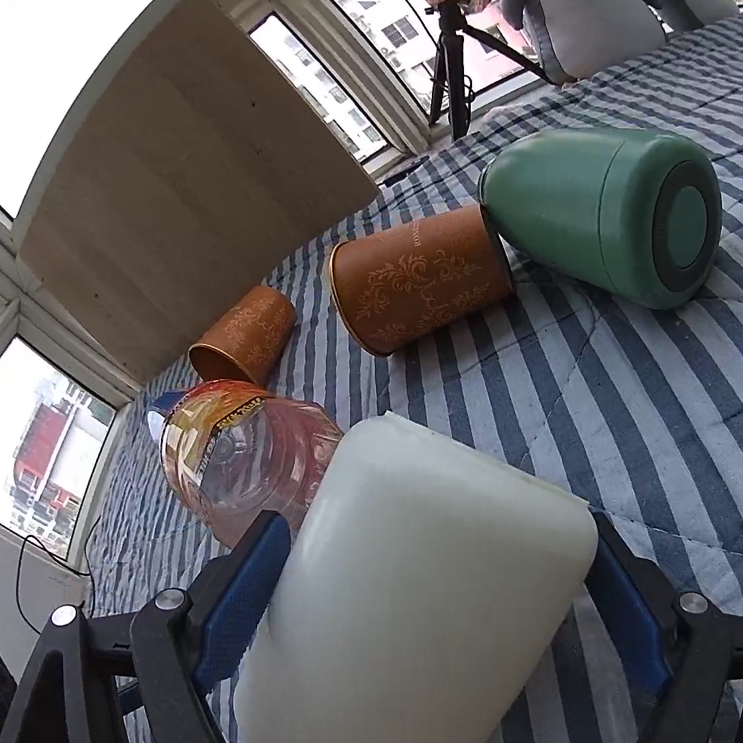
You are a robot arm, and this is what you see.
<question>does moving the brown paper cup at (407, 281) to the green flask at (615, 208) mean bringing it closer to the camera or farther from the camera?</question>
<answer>Closer.</answer>
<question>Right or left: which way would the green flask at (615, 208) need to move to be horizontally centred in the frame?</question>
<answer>Left.</answer>
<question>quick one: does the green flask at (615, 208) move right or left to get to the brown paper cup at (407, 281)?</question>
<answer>Left.</answer>
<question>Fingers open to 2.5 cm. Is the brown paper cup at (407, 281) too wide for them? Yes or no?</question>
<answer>Yes.</answer>
